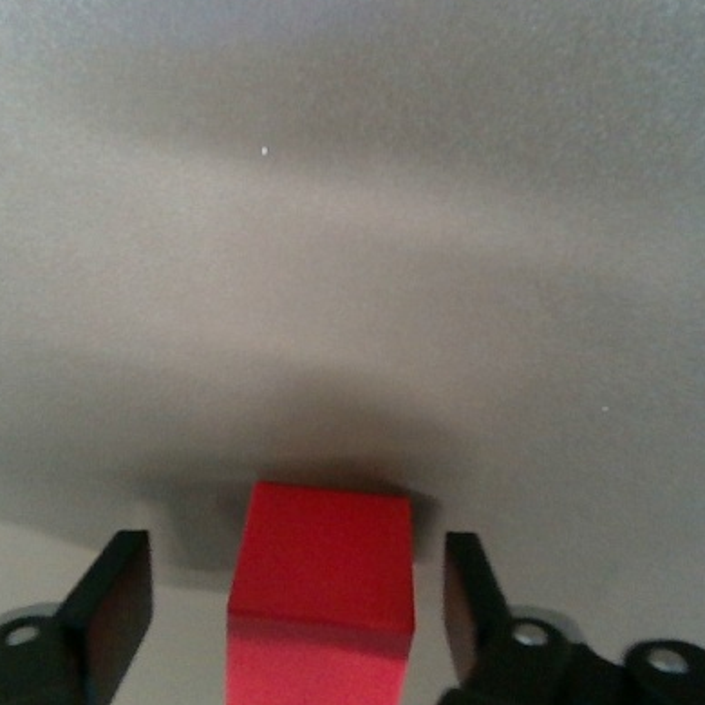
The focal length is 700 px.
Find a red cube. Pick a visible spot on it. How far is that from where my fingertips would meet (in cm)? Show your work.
Where the fingertips would meet: pixel (296, 592), depth ≈ 16.4 cm
Red cube: pixel (320, 613), depth ≈ 12.3 cm
Ahead = object depth − fingertip depth = 12.3 − 16.4 = -4.1 cm
Right of the fingertips ≈ 0.7 cm
Down from the fingertips ≈ -1.2 cm
Total distance = √(ahead² + right² + down²) = √((-4.1)² + 0.7² + (-1.2)²) = 4.3 cm
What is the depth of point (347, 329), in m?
0.134
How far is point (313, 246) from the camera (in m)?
0.126
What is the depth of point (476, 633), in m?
0.120
